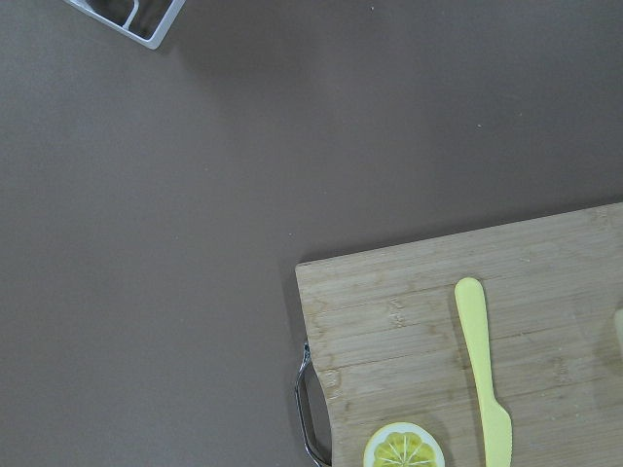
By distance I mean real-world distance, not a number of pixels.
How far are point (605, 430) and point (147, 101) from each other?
1.499 feet

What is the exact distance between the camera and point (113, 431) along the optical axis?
370 mm

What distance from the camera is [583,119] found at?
37.8cm

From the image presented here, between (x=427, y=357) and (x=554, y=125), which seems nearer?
(x=427, y=357)

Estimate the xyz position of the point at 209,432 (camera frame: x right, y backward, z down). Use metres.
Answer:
(-0.083, -0.369, 0.160)

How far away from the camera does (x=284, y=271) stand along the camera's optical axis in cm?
37.5

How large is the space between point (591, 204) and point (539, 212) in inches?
1.71

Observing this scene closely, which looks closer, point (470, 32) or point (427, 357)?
point (427, 357)

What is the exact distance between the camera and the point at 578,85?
1.245 feet

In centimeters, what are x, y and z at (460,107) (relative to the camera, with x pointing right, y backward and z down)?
(12.5, -38.0, -10.8)

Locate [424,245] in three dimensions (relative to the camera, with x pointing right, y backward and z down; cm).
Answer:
(9.0, -36.0, 0.8)

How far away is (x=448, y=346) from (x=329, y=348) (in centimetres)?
9.3

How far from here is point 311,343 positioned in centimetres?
35.7

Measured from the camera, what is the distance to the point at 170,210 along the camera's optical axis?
379 mm

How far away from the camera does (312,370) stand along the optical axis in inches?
14.54

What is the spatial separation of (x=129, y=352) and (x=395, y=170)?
0.875 feet

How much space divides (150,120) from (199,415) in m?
0.25

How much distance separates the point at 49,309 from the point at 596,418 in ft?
1.47

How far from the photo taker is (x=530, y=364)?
354mm

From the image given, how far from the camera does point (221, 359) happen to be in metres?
0.37

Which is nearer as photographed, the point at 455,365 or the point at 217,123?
the point at 455,365
